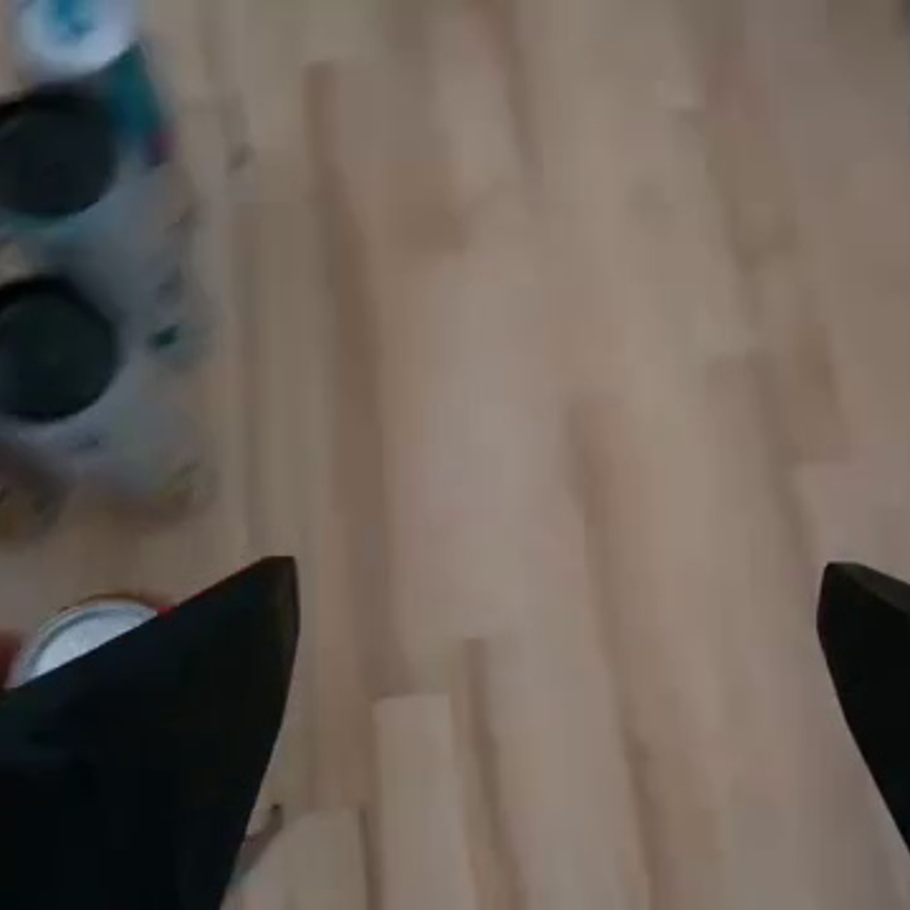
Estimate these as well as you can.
Q1. The red aluminium drink can at x=89, y=623: still ahead of the fingertips after they advance 6 centimeters in the direction they face? Yes or no?
A1. yes

Q2. The distance from the gripper fingertips to the grey can at x=89, y=206 is what?
A2. 26.1 centimeters

Q3. Does the end effector have to travel left to line up with the red aluminium drink can at x=89, y=623? Yes or no?
A3. yes

Q4. To point directly at the red aluminium drink can at x=89, y=623, which way does the arm need to shift in the wrist camera view, upward or downward?
A4. down

